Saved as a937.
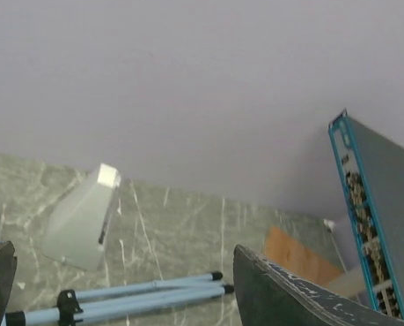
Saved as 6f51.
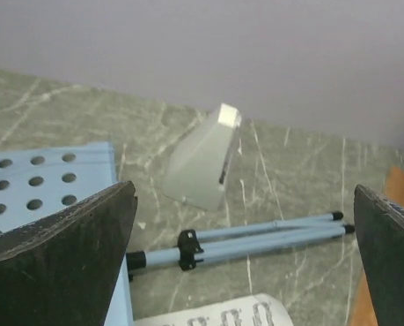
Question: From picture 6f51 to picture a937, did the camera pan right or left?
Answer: right

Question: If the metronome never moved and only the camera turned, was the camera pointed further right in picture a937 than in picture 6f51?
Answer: yes

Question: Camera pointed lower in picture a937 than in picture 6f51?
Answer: no

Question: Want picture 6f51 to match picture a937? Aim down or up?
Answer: up

